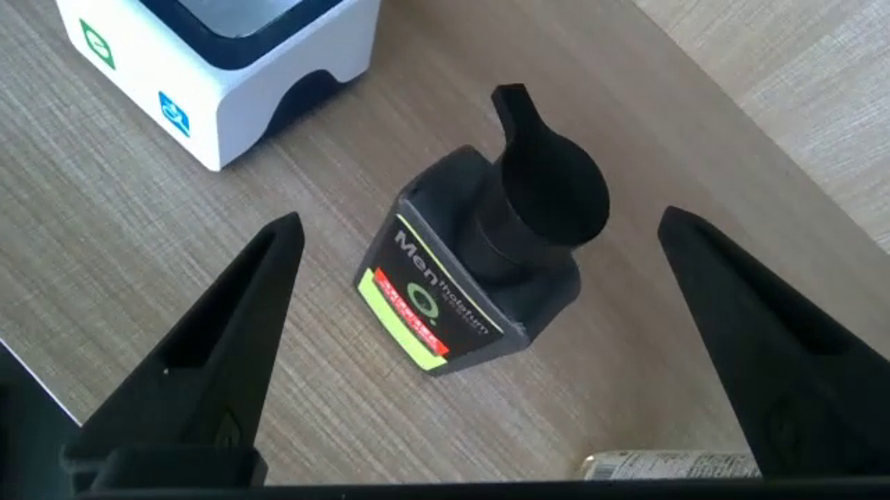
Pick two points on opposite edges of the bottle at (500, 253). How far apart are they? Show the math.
True span ~ 6.0 cm
Edges: (418, 176), (560, 309)
Span in pixels = sqrt((560 - 418)**2 + (309 - 176)**2) = 195 px
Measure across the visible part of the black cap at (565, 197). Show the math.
True span ~ 3.1 cm
Edges: (487, 179), (608, 207)
Span in pixels = sqrt((608 - 487)**2 + (207 - 179)**2) = 124 px
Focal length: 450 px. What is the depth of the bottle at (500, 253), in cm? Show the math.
Depth = focal length * true span / span in pixels = 450 * 6.0 / 195 = 13.8 cm
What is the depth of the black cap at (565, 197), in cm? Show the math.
Depth = focal length * true span / span in pixels = 450 * 3.1 / 124 = 11.2 cm
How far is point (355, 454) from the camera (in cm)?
18.9
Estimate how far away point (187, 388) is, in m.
0.069
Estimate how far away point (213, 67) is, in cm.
17.5
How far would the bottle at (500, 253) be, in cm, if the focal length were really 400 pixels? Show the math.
Depth = focal length * true span / span in pixels = 400 * 6.0 / 195 = 12.3 cm
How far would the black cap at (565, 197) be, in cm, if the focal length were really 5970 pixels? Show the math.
Depth = focal length * true span / span in pixels = 5970 * 3.1 / 124 = 149.2 cm
